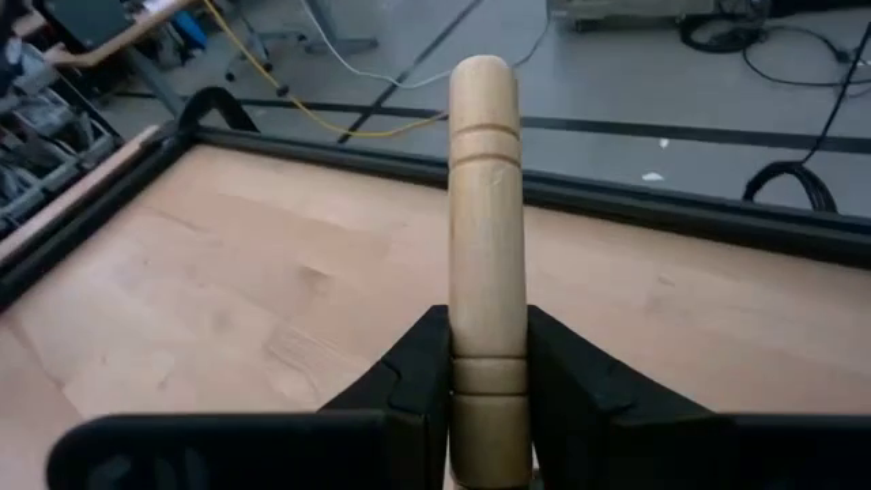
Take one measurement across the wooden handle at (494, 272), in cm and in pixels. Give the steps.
True size ≈ 1.6 cm
Edges: (450, 273), (525, 272)
Size in pixels = √((525 − 450)² + (273 − 272)²) = 75 px
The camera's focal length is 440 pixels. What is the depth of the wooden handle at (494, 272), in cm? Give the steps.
Distance = focal length × true size ÷ size in pixels = 440 × 1.6 ÷ 75 = 9.4 cm
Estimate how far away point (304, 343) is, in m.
0.327
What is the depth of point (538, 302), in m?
0.285
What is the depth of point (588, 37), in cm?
208.6
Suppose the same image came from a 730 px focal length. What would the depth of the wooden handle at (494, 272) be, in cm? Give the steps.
Distance = focal length × true size ÷ size in pixels = 730 × 1.6 ÷ 75 = 15.6 cm
